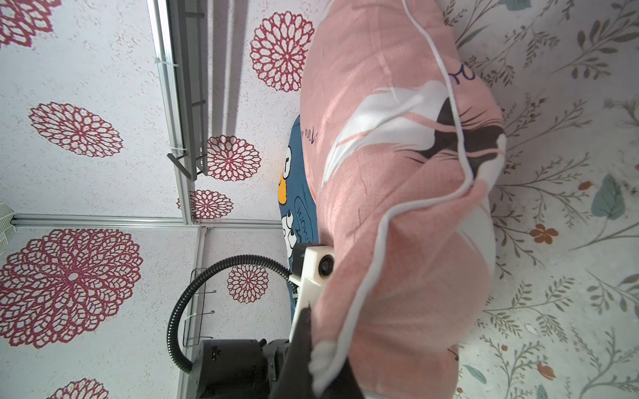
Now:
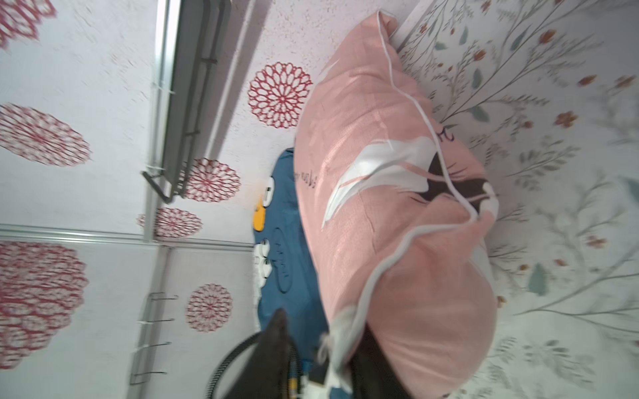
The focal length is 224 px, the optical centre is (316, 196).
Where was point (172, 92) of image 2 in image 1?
[175, 64]
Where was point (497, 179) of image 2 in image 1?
[543, 79]
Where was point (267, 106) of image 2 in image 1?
[272, 68]
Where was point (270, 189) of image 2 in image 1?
[288, 159]
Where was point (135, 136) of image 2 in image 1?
[155, 119]
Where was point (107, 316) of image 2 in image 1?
[161, 289]
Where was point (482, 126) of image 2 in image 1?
[520, 16]
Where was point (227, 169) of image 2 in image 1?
[245, 144]
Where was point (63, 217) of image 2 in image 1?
[116, 206]
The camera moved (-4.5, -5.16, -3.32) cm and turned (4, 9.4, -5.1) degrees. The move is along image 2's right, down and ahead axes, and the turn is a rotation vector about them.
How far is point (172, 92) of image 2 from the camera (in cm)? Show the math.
Match in image 1: (175, 64)
Lens distortion: small, but non-square pixels can throw off triangulation
Depth by eye ≈ 45.9 cm
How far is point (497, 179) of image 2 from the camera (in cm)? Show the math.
Match in image 1: (543, 79)
Lens distortion: small, but non-square pixels can throw off triangulation
Depth by eye ≈ 29.3 cm
